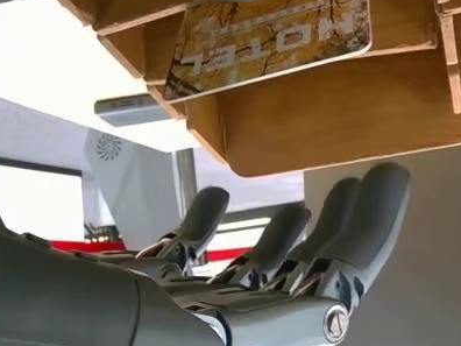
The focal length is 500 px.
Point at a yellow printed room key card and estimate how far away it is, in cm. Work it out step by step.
Location: (263, 39)
Endpoints: (174, 53), (368, 2)
Size in the image = √((368 - 174)² + (53 - 2)²) = 201 px
Real size ≈ 5.6 cm
Distance from the camera = focal length · real size / size in the image = 500 · 5.6 / 201 = 13.9 cm
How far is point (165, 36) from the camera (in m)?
0.183
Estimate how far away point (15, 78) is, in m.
0.439
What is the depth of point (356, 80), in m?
0.214
